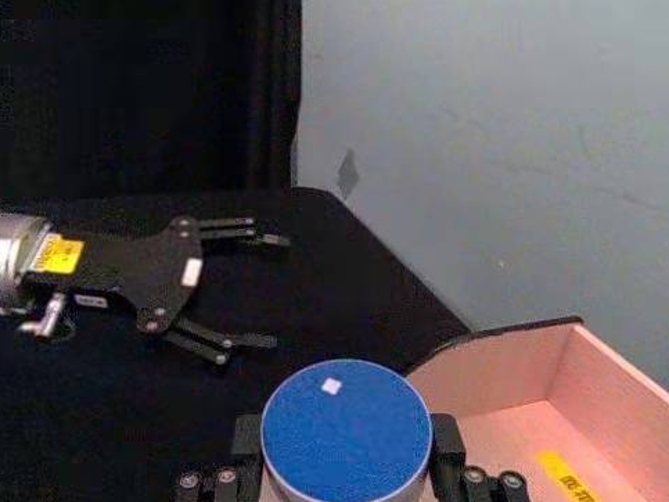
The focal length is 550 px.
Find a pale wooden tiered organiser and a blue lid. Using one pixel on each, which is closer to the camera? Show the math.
Pale wooden tiered organiser: pixel (535, 388), depth ~ 31.2 cm
Blue lid: pixel (346, 426), depth ~ 14.8 cm
Depths: 14.8 < 31.2
Closer: blue lid
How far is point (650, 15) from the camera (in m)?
0.33
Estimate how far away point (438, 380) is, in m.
0.28
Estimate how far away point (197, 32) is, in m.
0.84
